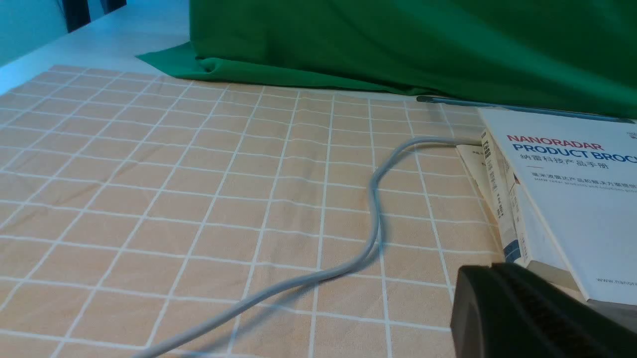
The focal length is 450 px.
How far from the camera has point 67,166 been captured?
370 millimetres

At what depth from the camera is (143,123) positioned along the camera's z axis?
17.38 inches

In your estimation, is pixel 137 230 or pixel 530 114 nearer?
pixel 137 230

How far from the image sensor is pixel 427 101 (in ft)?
1.830

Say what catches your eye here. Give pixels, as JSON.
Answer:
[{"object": "grey cable", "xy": [373, 208]}]

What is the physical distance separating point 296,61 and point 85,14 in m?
0.430

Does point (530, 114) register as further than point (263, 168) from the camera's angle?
Yes

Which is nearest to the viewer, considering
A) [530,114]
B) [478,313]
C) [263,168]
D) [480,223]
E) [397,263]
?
[478,313]

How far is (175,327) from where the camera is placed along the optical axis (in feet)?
0.829

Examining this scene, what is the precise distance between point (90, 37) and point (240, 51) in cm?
23.9

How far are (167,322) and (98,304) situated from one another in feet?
0.141

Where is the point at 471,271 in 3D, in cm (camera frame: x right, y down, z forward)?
(3.7, 2.1, 11.1)

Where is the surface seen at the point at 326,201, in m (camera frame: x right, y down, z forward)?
(0.005, 0.014, 0.365)

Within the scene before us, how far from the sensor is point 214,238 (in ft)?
1.034

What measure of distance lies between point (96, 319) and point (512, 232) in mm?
277

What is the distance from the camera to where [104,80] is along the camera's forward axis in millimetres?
513

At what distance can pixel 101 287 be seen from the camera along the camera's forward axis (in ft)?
0.889

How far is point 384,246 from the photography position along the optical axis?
326mm
